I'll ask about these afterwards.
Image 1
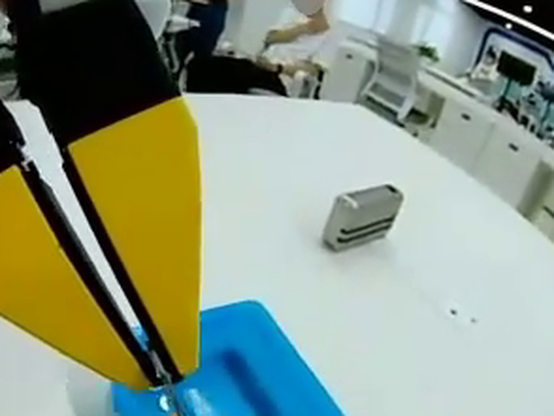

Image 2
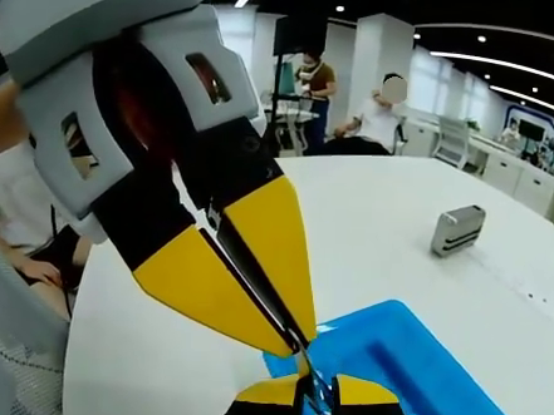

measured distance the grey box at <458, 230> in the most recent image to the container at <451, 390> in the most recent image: 27.3cm
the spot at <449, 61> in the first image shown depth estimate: 565.2cm
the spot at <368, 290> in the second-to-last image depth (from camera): 44.1cm
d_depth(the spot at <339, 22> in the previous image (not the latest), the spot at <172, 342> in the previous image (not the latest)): 439.2cm
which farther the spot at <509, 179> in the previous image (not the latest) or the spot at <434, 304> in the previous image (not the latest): the spot at <509, 179> in the previous image (not the latest)
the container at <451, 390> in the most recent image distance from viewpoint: 13.2cm
